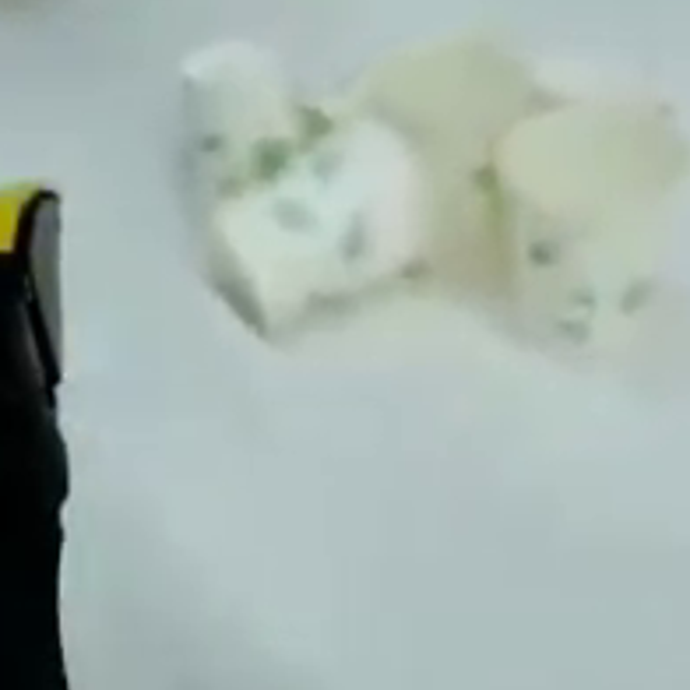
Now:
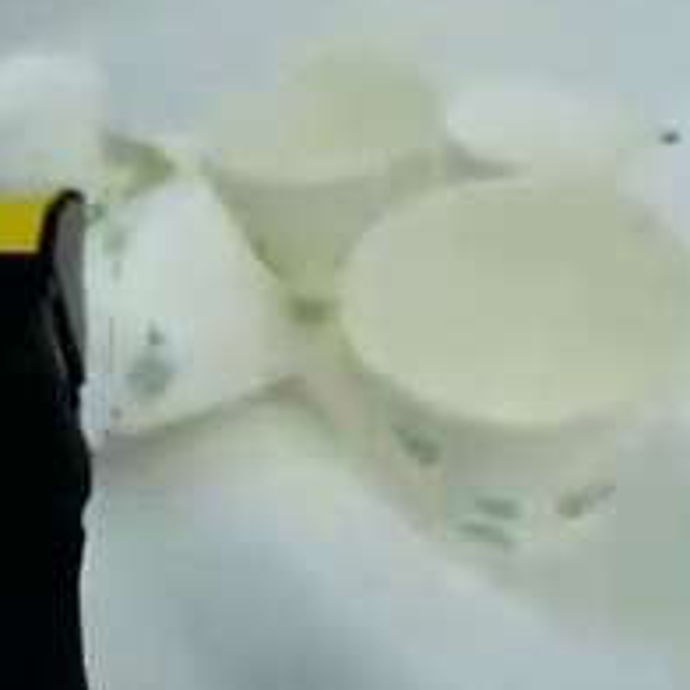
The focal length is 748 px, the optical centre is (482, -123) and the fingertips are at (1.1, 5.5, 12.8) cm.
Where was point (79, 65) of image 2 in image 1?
[260, 54]
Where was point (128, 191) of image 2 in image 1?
[312, 138]
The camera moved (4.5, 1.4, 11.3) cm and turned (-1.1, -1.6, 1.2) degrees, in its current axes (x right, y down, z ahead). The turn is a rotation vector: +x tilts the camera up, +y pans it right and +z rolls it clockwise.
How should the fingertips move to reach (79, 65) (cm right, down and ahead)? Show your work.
Same point in image 1: (260, 54)
Lens distortion: too large to triangulate
Depth ≈ 22.1 cm
Right of the camera ≈ -13.6 cm
Down from the camera ≈ 6.3 cm
From the fingertips = (right, down, depth) − fingertips = (-13.6, 6.3, 22.1) − (1.1, 5.5, 12.8) = (-14.7, 0.8, 9.3) cm
Between the fingers? no
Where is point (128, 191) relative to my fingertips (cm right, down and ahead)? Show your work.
Same point in image 1: (312, 138)
Lens distortion: too large to triangulate
Depth ≈ 18.9 cm
Right of the camera ≈ -10.5 cm
Down from the camera ≈ 9.3 cm
From the fingertips = (right, down, depth) − fingertips = (-10.5, 9.3, 18.9) − (1.1, 5.5, 12.8) = (-11.6, 3.8, 6.1) cm
Between the fingers? no
